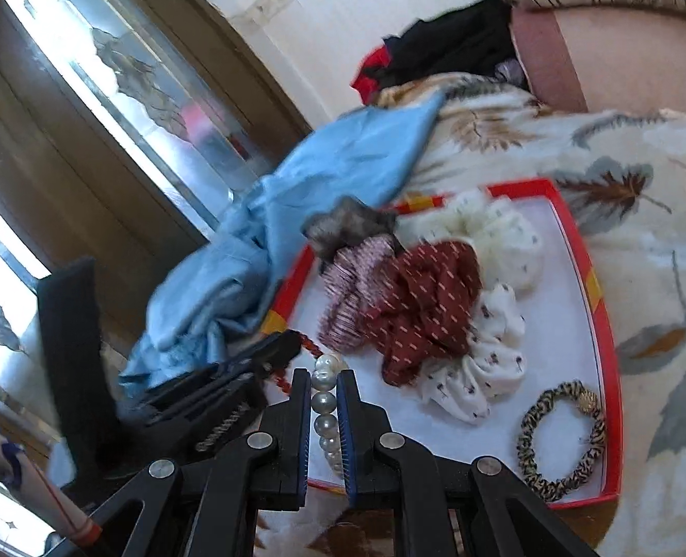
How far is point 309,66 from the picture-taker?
0.979m

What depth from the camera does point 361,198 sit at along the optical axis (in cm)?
41.1

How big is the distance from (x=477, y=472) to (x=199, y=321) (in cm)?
31.6

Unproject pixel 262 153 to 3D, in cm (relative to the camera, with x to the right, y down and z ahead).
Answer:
(-27.6, -44.5, 103.8)

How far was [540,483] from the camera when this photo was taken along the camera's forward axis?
0.362 feet

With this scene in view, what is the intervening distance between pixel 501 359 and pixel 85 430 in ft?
0.646

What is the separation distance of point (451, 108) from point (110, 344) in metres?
1.049

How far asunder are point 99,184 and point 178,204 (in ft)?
0.869

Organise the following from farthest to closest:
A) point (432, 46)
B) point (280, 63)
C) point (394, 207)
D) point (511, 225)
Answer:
point (280, 63)
point (432, 46)
point (394, 207)
point (511, 225)

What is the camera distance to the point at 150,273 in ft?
2.690

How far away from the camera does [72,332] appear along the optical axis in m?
0.084

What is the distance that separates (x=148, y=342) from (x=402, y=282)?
44.5cm

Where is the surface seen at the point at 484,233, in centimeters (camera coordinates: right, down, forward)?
(10.8, -3.5, 22.4)

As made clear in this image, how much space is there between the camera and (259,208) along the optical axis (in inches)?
24.04

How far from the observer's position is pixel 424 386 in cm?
17.6

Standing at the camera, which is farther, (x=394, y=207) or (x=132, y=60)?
(x=132, y=60)

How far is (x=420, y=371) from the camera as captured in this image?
0.562 ft

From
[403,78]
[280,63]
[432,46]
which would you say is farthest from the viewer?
[280,63]

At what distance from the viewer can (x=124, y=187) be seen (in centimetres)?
72.9

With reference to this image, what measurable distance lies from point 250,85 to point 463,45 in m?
0.764

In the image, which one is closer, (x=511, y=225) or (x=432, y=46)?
(x=511, y=225)

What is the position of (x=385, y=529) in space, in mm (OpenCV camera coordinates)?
(27, 140, 136)

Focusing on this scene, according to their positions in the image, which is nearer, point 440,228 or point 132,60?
point 440,228
